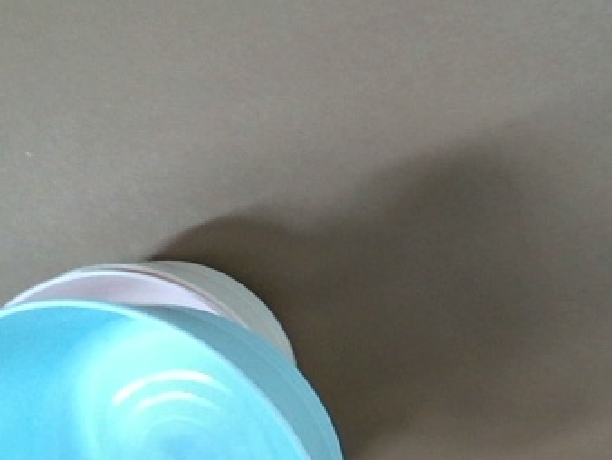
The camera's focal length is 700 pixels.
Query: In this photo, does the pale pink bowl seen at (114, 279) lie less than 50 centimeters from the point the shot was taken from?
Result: yes
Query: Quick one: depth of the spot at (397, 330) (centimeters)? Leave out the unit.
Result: 27
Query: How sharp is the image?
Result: It is somewhat soft and grainy, without crisp fine detail.
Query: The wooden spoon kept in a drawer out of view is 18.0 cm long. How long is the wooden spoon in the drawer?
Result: 18.0 cm
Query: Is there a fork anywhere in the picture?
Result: No, there isn't.
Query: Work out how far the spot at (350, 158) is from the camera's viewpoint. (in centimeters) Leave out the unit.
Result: 26
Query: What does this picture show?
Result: A stack of round plastic bowls, with a light blue one on top, sits on a plain brownish-grey surface and casts a dark shadow.
